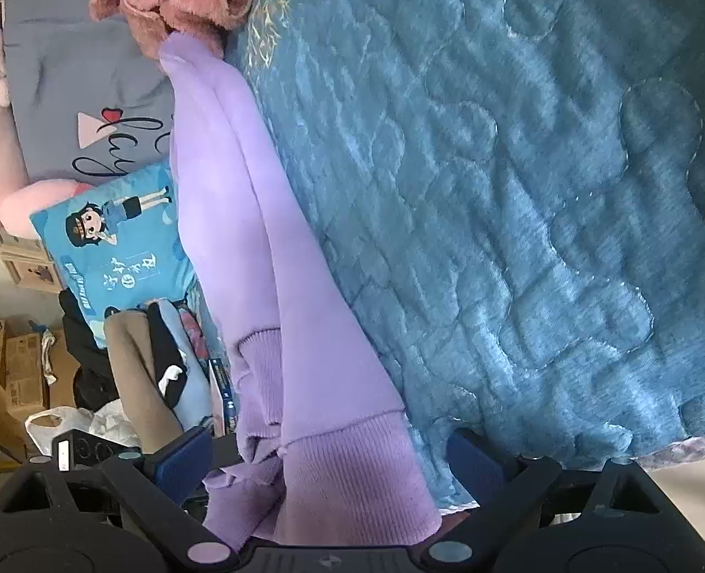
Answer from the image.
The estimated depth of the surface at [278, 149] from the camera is 24.3 cm.
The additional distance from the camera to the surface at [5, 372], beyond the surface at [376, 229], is 93.4 cm.
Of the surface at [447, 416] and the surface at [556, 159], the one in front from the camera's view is the surface at [556, 159].
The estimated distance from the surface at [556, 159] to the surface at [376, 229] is 8.3 cm.
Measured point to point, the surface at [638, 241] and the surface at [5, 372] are 170.8 cm apart.
